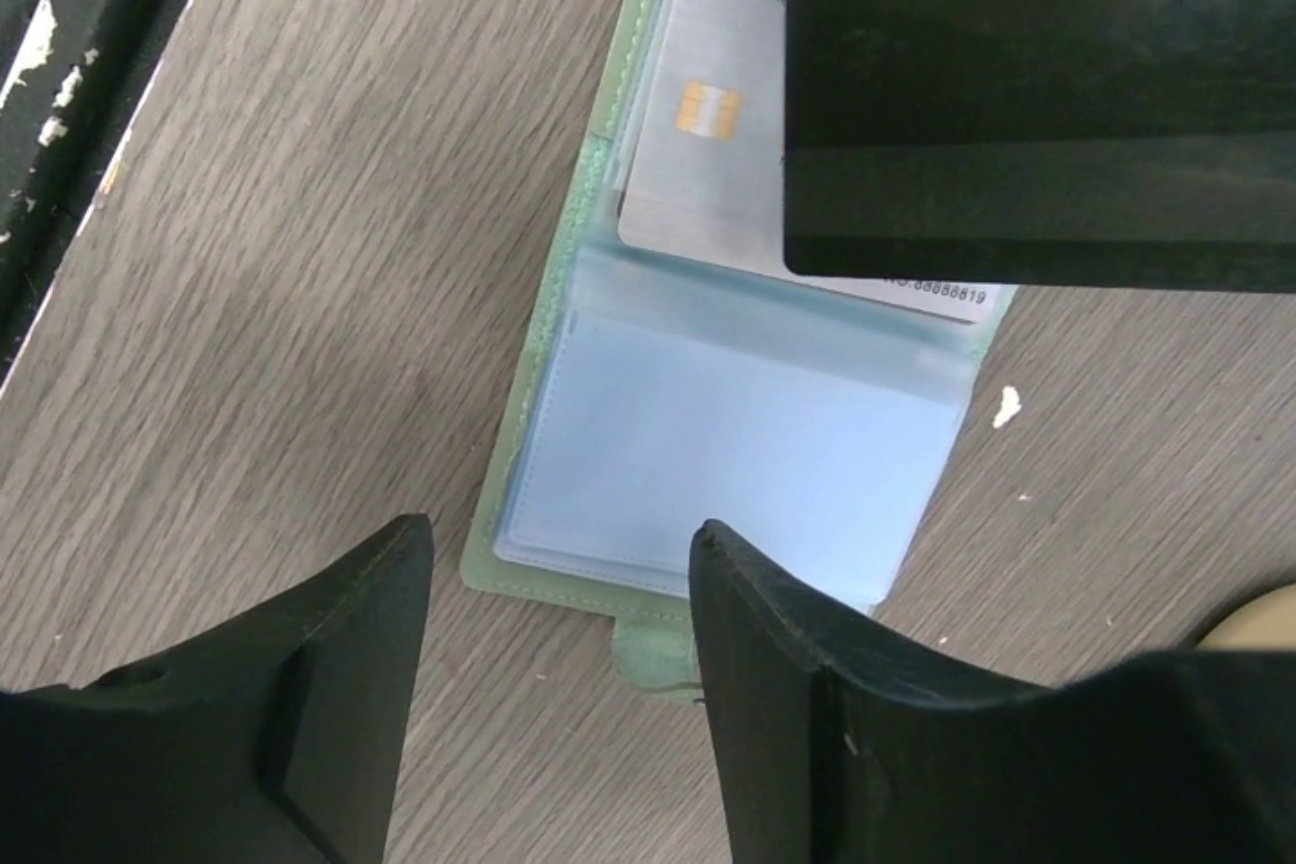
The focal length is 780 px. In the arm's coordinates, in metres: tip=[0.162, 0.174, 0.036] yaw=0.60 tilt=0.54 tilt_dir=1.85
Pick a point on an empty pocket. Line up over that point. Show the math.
Empty pocket: pixel (735, 449)
Spot straight below the gripper: (539, 495)
Gap right in the picture ≈ 0.046 m
Gap up in the picture ≈ 0.006 m
Picture right, in the arm's axes = (cos(yaw), sin(yaw)) = (cos(0.60), sin(0.60)) = (0.825, 0.565)
Picture up, in the arm's axes = (-sin(yaw), cos(yaw)) = (-0.565, 0.825)
Move = gap right × picture right + gap up × picture up = 0.046 × (0.825, 0.565) + 0.006 × (-0.565, 0.825) = (0.035, 0.031) m
New position = tip + move = (0.162, 0.174) + (0.035, 0.031) = (0.197, 0.205) m
Distance to move = √(0.035² + 0.031²) = 0.047 m
Lined up before moving (within 0.02 m)? 0.047 ≥ 0.02, so no
